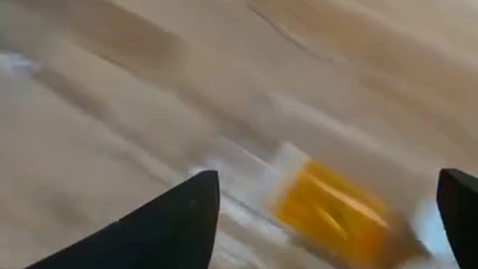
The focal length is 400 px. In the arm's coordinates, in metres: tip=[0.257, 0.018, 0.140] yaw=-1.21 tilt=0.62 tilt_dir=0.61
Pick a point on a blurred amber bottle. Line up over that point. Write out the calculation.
Blurred amber bottle: pixel (332, 217)
Spot straight below the gripper: (353, 200)
Offset right in the image ≈ -0.013 m
Offset up in the image ≈ -0.010 m
Image right, in the arm's axes = (cos(yaw), sin(yaw)) = (cos(-1.21), sin(-1.21)) = (0.353, -0.936)
Image up, in the arm's axes = (-sin(yaw), cos(yaw)) = (0.936, 0.353)
Move = offset right · image right + offset up · image up = -0.013 · (0.353, -0.936) + (-0.010) · (0.936, 0.353) = (-0.014, 0.009) m
Target = tip + move = (0.257, 0.018) + (-0.014, 0.009) = (0.243, 0.027) m
Length of the move = √((-0.014)² + 0.009²) = 0.017 m
Lined up to begin with (within 0.02 m)? 0.017 < 0.02, so yes
